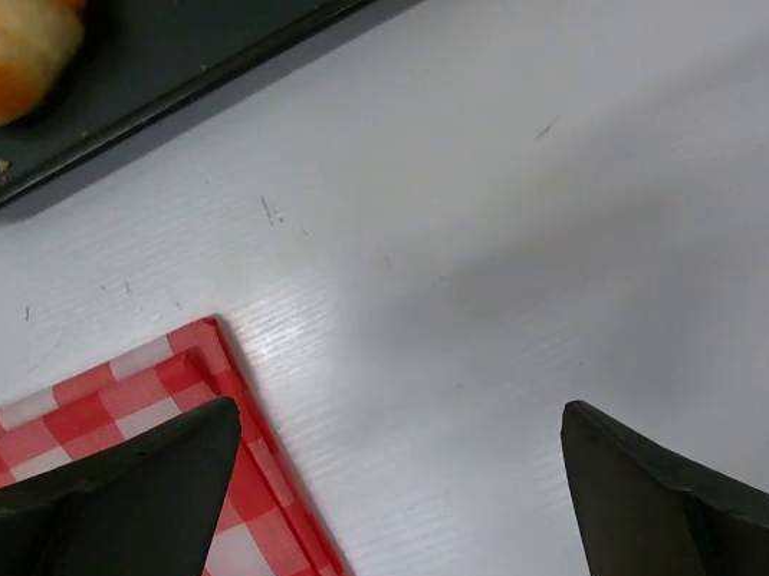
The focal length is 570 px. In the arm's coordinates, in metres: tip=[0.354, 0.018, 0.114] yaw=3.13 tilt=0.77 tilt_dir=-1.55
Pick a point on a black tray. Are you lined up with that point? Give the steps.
Black tray: at (153, 53)
Spot straight below the gripper: (414, 363)
Error right in the picture ≈ -0.107 m
Error up in the picture ≈ 0.128 m
Picture right, in the arm's axes = (cos(yaw), sin(yaw)) = (cos(3.13), sin(3.13)) = (-1.000, 0.012)
Picture up, in the arm's axes = (-sin(yaw), cos(yaw)) = (-0.012, -1.000)
Move = error right × picture right + error up × picture up = -0.107 × (-1.000, 0.012) + 0.128 × (-0.012, -1.000) = (0.105, -0.129) m
Target = tip + move = (0.354, 0.018) + (0.105, -0.129) = (0.459, -0.111) m
Distance to move = √(0.105² + (-0.129)²) = 0.166 m
Lined up (within 0.02 m)? 0.166 ≥ 0.02, so no
